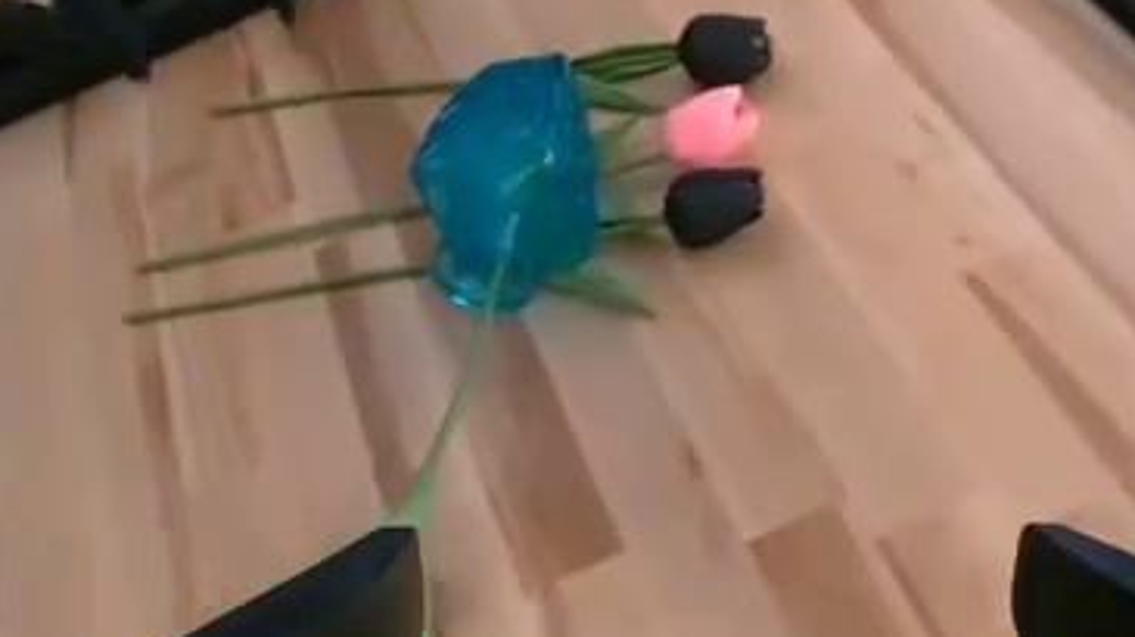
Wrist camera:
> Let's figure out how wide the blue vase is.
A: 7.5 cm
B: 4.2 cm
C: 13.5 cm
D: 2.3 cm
A
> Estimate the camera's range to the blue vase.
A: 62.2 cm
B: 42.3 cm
B
